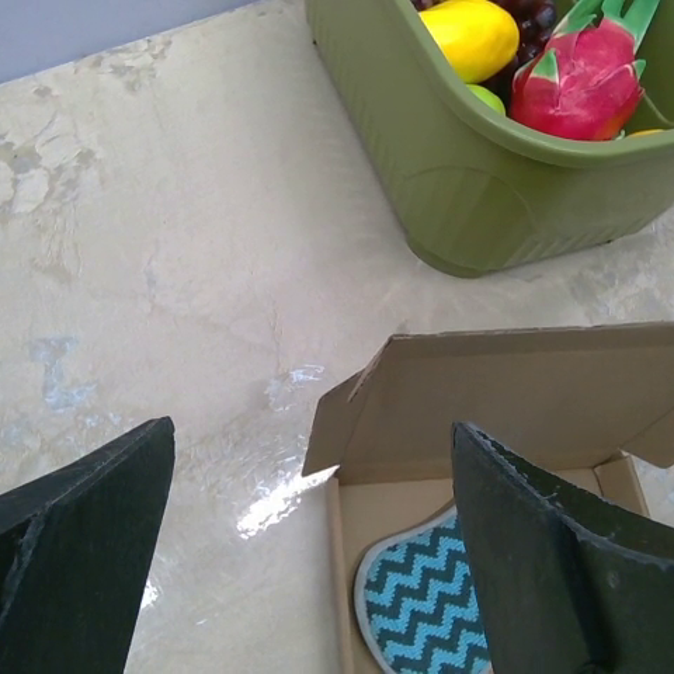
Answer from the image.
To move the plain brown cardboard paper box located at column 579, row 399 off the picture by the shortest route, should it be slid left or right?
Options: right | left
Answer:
right
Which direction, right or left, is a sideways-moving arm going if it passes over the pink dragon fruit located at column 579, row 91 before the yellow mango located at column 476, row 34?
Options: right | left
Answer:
left
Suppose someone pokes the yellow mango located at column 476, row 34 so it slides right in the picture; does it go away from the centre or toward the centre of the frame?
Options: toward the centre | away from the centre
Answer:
away from the centre
